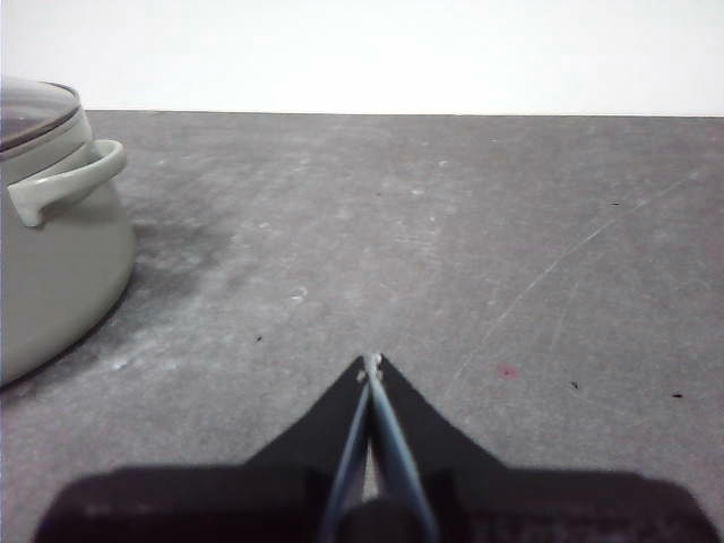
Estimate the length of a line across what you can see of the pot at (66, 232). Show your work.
Physical size: about 17.8 cm
Edge pixels: (67, 87), (67, 346)
Size in pixels = 346 - 87 = 259 px
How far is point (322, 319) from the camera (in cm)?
35.0
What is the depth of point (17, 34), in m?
0.834
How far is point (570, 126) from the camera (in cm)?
66.8
